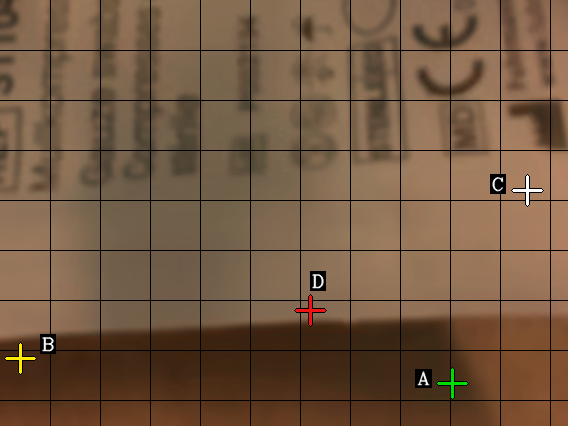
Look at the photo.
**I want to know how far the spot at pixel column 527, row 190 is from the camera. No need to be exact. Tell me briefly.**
The spot at pixel column 527, row 190 sits about 0.09 m away.

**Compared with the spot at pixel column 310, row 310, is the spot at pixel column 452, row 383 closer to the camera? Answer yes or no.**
no

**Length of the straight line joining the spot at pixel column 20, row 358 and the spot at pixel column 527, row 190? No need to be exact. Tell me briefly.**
I get 0.05 m.

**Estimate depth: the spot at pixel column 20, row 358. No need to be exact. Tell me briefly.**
The camera is 0.10 m from the spot at pixel column 20, row 358.

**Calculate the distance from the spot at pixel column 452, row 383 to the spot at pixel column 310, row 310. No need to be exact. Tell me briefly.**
Around 0.03 m.

